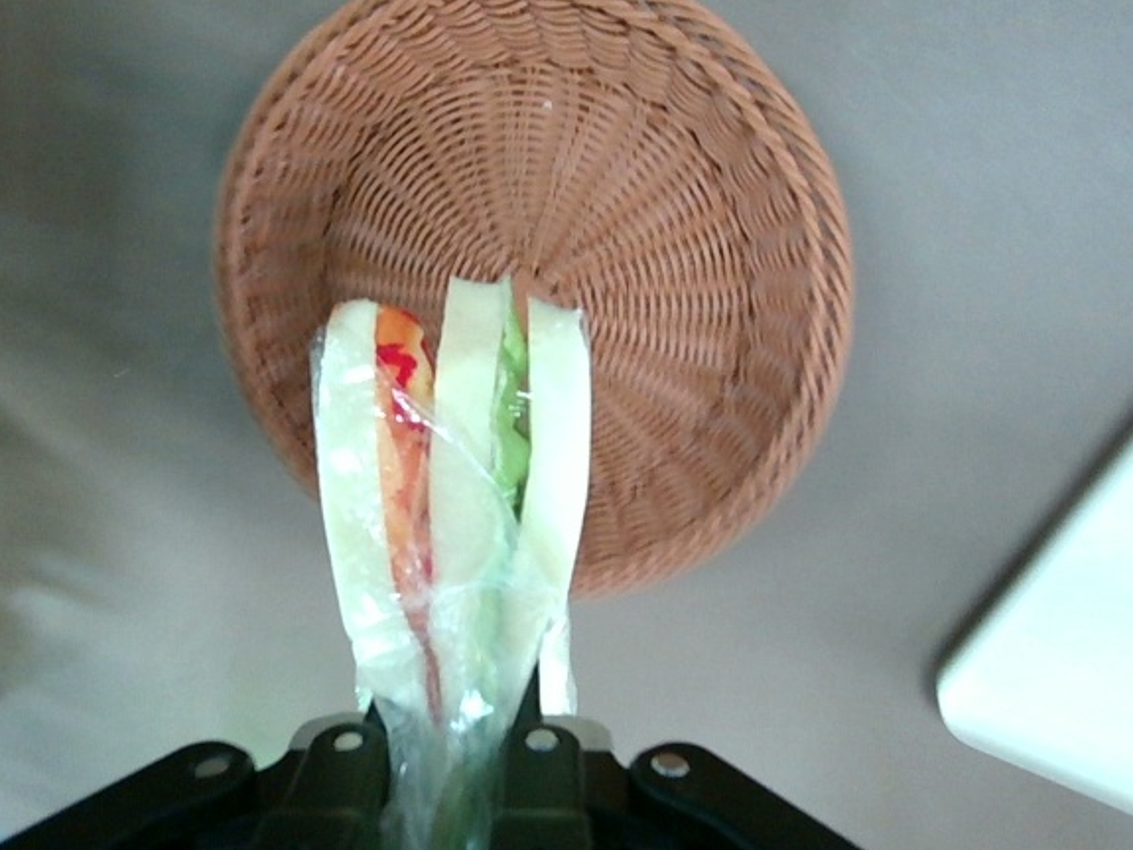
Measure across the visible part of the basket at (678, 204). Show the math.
Physical size ≈ 28.2 cm
Opposite edges: (237, 143), (842, 372)
Size in pixels = √((842 - 237)² + (372 - 143)²) = 647 px
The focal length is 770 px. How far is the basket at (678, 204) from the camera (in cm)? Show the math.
Distance from the camera = focal length · physical size / size in pixels = 770 · 28.2 / 647 = 33.6 cm
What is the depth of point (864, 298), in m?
0.363
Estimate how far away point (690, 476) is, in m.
0.381
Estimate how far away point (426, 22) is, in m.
0.311
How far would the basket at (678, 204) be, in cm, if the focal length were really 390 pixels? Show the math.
Distance from the camera = focal length · physical size / size in pixels = 390 · 28.2 / 647 = 17.0 cm
